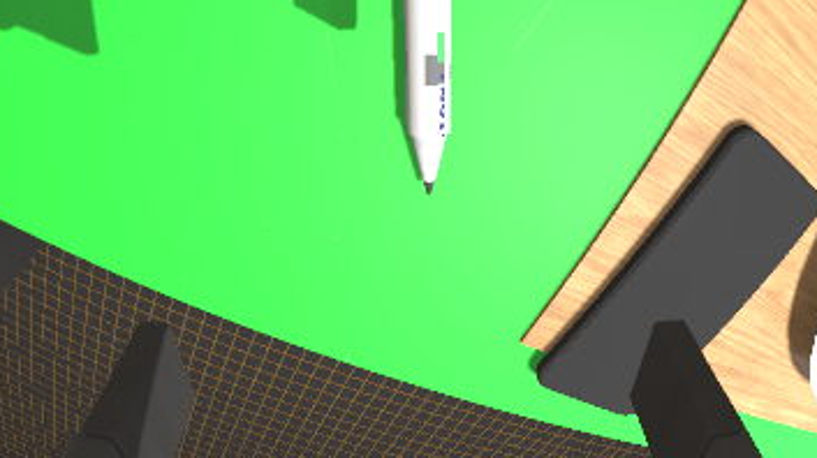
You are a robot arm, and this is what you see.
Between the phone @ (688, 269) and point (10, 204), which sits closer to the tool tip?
the phone @ (688, 269)

